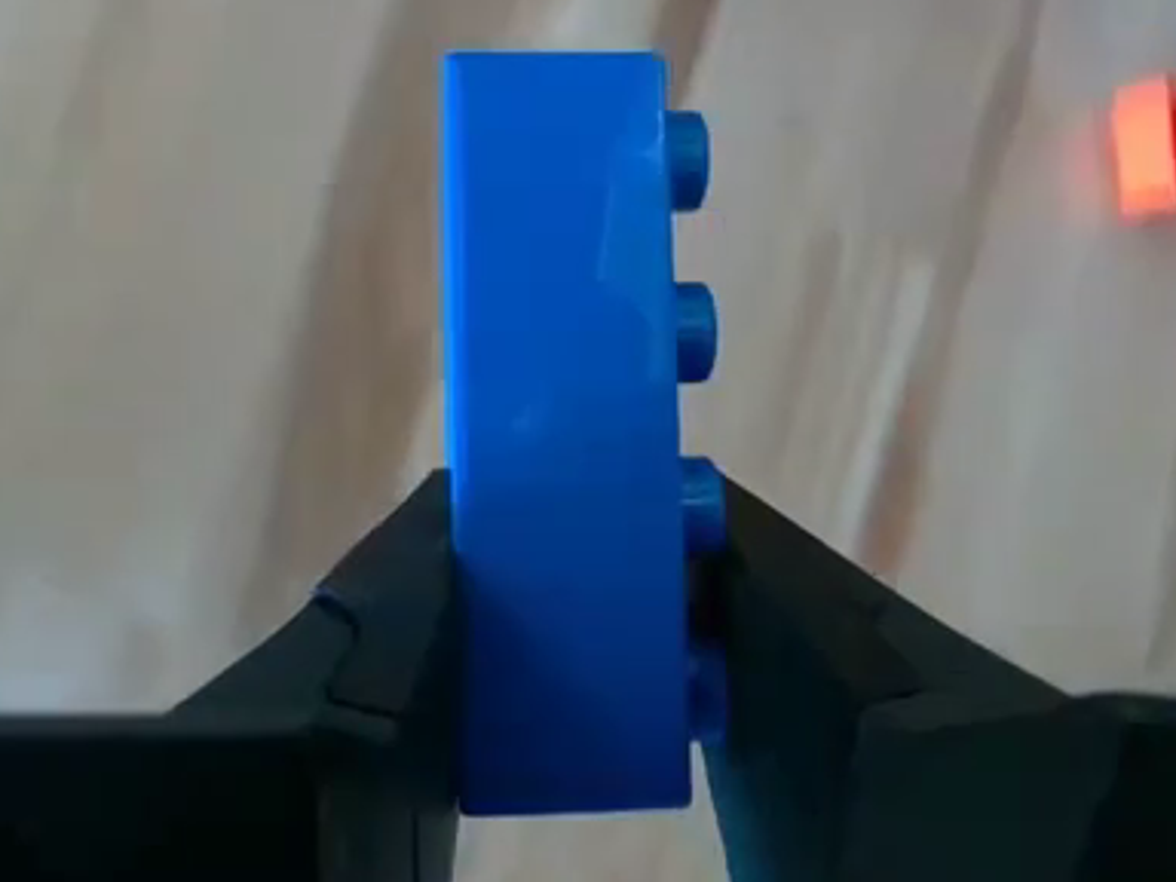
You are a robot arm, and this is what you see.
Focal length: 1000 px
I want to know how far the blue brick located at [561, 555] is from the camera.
0.083 m.
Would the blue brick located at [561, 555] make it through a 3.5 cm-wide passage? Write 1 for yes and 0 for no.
1
